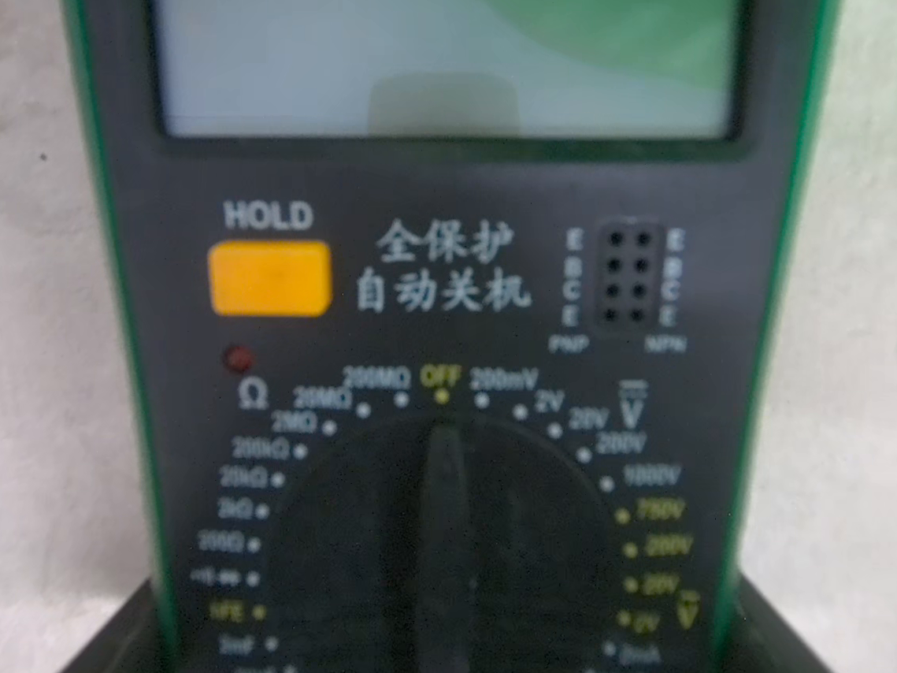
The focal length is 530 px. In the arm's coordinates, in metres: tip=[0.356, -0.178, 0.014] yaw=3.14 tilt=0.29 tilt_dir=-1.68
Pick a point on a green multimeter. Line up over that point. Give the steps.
Green multimeter: pixel (450, 45)
Going straight down, the gripper lands at: (444, 568)
Gap right in the picture ≈ 0.000 m
Gap up in the picture ≈ 0.078 m
Picture right, in the arm's axes = (cos(yaw), sin(yaw)) = (cos(3.14), sin(3.14)) = (-1.000, 0.002)
Picture up, in the arm's axes = (-sin(yaw), cos(yaw)) = (-0.002, -1.000)
Move = gap right × picture right + gap up × picture up = 0.000 × (-1.000, 0.002) + 0.078 × (-0.002, -1.000) = (0.000, -0.078) m
Target = tip + move = (0.356, -0.178) + (0.000, -0.078) = (0.356, -0.256) m
Distance to move = √(0.000² + (-0.078)²) = 0.078 m
Lined up already (within 0.02 m)? 0.078 ≥ 0.02, so no
